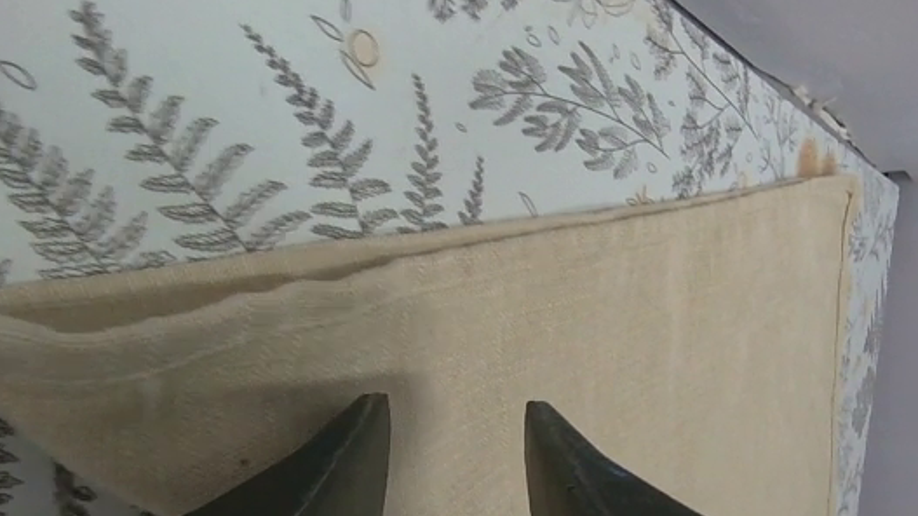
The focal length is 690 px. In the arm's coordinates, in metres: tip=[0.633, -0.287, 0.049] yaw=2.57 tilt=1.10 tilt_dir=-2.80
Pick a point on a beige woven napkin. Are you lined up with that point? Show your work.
Beige woven napkin: at (676, 328)
Where the gripper would land, going straight down: (396, 402)
Offset right in the picture ≈ 0.149 m
Offset up in the picture ≈ 0.008 m
Picture right, in the arm's axes = (cos(yaw), sin(yaw)) = (cos(2.57), sin(2.57)) = (-0.841, 0.541)
Picture up, in the arm's axes = (-sin(yaw), cos(yaw)) = (-0.541, -0.841)
Move = offset right × picture right + offset up × picture up = 0.149 × (-0.841, 0.541) + 0.008 × (-0.541, -0.841) = (-0.130, 0.074) m
Target = tip + move = (0.633, -0.287) + (-0.130, 0.074) = (0.503, -0.213) m
Distance to move = √((-0.130)² + 0.074²) = 0.150 m
Lined up (within 0.02 m)? 0.150 ≥ 0.02, so no
